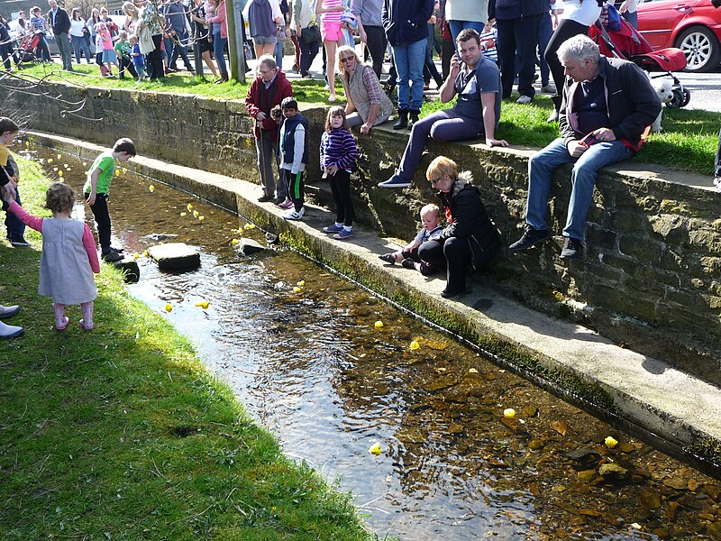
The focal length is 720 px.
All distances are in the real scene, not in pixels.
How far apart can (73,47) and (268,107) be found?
20.0 m

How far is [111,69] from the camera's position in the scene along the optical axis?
21.6 m

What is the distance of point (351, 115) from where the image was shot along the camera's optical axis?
9289mm

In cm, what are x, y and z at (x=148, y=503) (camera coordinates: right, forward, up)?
(-117, 395, -128)

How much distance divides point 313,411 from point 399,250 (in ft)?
10.2

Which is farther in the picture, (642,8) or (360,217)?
(642,8)

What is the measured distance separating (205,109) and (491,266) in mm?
7643

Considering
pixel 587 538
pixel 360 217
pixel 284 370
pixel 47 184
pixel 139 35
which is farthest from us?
pixel 139 35

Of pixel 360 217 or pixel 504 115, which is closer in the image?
pixel 504 115

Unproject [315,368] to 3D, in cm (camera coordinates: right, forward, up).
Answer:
(-40, 636, -87)

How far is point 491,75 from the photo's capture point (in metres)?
7.38

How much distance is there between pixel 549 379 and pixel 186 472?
9.92 ft

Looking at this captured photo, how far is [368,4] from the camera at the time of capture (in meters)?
10.1

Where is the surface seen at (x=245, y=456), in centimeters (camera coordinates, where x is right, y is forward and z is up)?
(-72, 451, -117)

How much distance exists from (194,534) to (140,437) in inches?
42.3

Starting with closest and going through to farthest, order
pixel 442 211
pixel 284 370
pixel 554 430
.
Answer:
pixel 554 430 → pixel 284 370 → pixel 442 211

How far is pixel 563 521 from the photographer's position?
4.33 meters

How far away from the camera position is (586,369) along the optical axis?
554 cm

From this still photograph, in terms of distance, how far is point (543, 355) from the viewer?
5.84 meters

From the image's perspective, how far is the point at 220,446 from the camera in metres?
4.58

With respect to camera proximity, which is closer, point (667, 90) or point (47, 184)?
point (667, 90)

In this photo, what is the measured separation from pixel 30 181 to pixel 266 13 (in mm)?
5308

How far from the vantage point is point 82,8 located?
42.3 metres
